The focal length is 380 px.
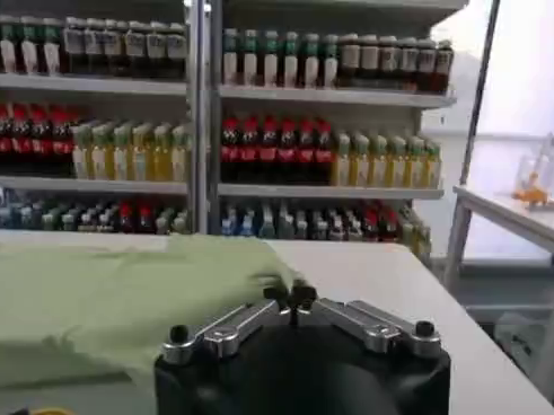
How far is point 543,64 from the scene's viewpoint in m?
1.941

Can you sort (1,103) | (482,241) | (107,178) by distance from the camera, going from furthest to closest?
(482,241)
(1,103)
(107,178)

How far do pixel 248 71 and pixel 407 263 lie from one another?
98.3cm

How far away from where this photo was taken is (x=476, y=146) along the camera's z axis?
80.13 inches

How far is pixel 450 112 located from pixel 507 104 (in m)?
0.409

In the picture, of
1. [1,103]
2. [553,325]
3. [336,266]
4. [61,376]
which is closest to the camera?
[61,376]

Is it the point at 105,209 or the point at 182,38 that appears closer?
the point at 182,38

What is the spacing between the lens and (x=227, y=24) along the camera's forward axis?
1.535 metres

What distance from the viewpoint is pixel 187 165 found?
4.590 feet

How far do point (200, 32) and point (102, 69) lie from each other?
1.341 feet

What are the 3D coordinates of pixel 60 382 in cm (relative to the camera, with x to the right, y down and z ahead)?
(-20.7, 16.7, 35.2)

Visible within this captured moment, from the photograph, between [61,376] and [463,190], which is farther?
[463,190]

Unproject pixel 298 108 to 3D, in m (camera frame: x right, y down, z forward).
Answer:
(0.095, -0.434, 1.656)

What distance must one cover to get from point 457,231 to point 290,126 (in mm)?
717

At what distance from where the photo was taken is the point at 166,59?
1366mm

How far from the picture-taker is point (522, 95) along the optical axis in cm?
198.1

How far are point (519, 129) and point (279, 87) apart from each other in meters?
1.486

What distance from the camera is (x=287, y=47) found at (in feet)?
4.515

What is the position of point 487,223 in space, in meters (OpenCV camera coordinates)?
(1.277, 0.099, 2.234)

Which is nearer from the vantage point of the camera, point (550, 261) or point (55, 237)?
point (55, 237)

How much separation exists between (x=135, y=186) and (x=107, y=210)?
218mm

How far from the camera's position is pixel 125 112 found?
162.3cm

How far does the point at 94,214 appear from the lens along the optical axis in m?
1.482
